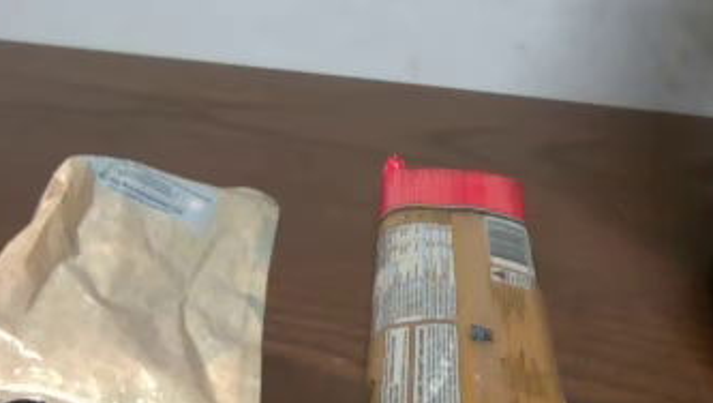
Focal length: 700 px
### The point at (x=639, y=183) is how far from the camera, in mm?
488 mm

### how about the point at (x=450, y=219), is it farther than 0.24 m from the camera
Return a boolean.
True

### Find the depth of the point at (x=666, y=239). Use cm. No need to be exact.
43 cm

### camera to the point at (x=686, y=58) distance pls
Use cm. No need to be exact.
56 cm

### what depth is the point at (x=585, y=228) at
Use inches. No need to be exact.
17 in

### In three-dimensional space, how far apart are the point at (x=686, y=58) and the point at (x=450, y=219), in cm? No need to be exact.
32 cm

